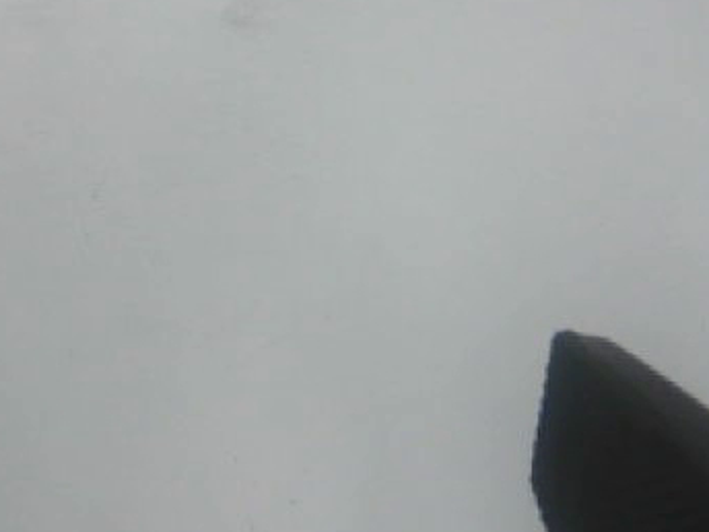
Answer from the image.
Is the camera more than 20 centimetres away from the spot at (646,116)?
Yes.
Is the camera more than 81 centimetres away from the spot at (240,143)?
No.
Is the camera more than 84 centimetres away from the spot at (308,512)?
No.
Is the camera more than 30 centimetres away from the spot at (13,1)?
Yes.
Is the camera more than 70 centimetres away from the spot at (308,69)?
No.
